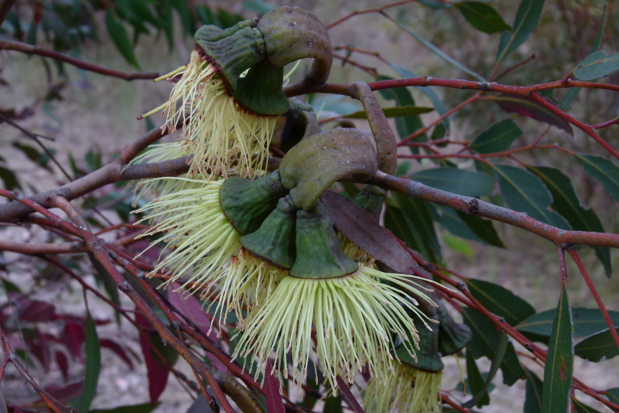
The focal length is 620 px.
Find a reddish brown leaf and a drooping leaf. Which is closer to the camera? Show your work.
Reddish brown leaf: pixel (366, 233), depth ≈ 19.1 cm
Drooping leaf: pixel (572, 207), depth ≈ 27.8 cm
Compare the depths: 19.1 < 27.8
Closer: reddish brown leaf
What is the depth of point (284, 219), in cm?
18.5
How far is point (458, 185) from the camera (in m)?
0.29
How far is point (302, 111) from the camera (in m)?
0.22
